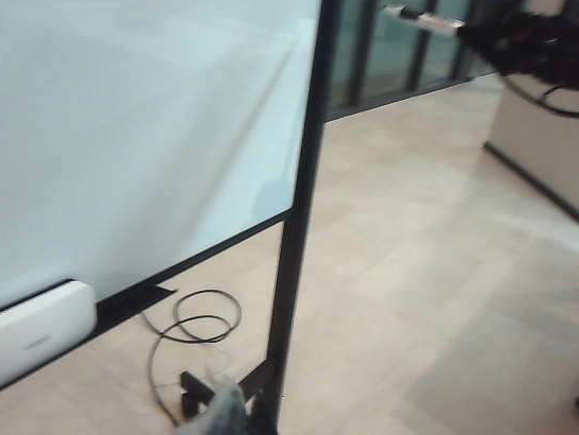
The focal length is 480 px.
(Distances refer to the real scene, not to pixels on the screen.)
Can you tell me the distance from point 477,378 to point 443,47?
3764 millimetres

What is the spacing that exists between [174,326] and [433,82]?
390.0 centimetres

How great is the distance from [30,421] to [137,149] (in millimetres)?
967

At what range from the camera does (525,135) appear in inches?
114.05

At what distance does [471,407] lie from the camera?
1311 millimetres

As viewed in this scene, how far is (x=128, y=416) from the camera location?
3.854 ft

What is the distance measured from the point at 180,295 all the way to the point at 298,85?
109.8 centimetres

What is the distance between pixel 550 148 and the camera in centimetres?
268.6

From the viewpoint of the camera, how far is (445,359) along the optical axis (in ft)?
4.819

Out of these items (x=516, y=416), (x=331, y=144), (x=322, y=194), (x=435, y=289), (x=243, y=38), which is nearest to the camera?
(x=243, y=38)

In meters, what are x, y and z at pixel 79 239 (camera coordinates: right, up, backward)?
(-0.201, -0.021, -0.462)

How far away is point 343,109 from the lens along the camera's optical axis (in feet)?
11.905

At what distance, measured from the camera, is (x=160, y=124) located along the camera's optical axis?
0.491 meters

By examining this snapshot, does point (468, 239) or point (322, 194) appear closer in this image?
point (468, 239)

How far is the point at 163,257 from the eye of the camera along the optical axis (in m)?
0.569

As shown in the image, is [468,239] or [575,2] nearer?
[575,2]

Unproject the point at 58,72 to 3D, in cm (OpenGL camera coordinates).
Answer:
(-18.4, 11.6, -38.7)

